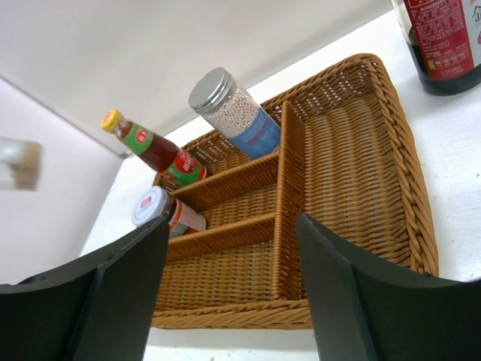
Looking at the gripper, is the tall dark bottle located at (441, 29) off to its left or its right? right
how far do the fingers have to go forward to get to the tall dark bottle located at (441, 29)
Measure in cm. around 18.6 centimetres
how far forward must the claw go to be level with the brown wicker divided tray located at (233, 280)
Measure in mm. around 60 millimetres
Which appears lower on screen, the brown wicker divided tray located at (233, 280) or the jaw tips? the brown wicker divided tray located at (233, 280)
